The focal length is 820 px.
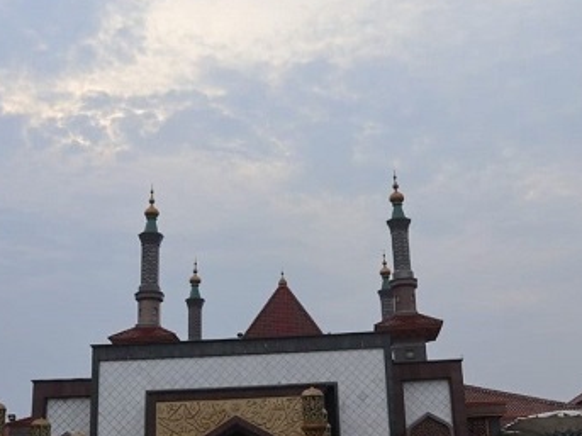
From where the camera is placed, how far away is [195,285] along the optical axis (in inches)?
1550

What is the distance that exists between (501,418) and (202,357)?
10024 mm

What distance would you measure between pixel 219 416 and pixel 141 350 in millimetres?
3279

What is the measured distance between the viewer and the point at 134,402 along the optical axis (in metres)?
25.2

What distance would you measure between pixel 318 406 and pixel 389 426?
9.11 metres

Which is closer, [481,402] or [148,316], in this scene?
[481,402]

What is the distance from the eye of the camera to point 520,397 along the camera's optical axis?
1384 inches

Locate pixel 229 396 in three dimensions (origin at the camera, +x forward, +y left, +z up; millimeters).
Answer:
(25060, 1863, -5482)

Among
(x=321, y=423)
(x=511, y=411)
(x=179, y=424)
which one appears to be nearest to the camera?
(x=321, y=423)

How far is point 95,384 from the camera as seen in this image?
25381mm

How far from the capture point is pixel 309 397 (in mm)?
16125

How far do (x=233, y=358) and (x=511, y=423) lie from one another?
30.8 feet

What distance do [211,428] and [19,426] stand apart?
9.78m

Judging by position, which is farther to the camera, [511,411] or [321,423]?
[511,411]

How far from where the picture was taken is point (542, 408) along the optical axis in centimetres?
3324

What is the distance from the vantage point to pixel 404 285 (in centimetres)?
3304

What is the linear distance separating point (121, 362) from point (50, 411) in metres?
2.82

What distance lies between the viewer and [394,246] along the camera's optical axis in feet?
112

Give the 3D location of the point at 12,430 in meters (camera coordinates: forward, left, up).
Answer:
(29.08, 9.80, -7.51)

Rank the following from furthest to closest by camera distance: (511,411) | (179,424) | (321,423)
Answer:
(511,411) > (179,424) > (321,423)

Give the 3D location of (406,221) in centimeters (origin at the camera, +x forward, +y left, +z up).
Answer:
(3452, -488, -17)

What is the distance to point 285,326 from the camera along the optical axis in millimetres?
33035
